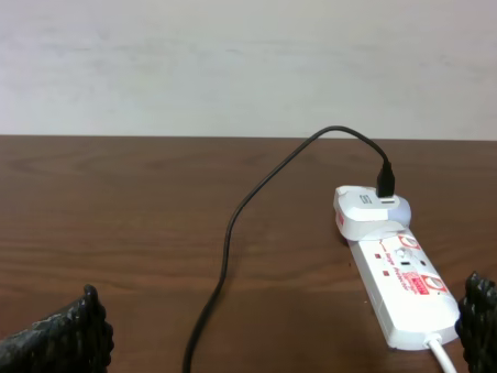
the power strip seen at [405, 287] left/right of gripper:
right
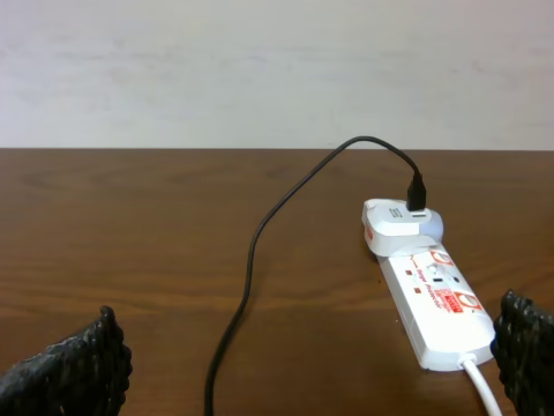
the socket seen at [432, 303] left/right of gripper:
right
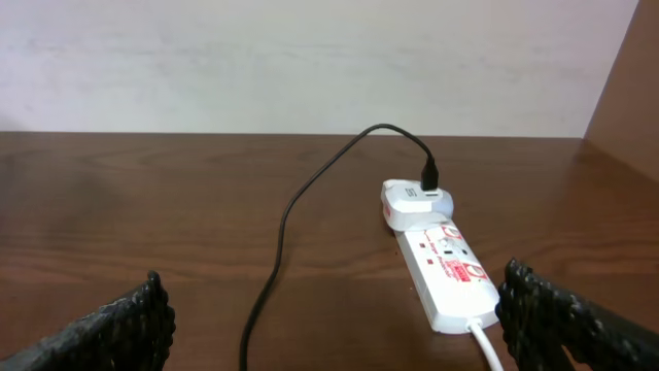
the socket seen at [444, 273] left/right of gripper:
right
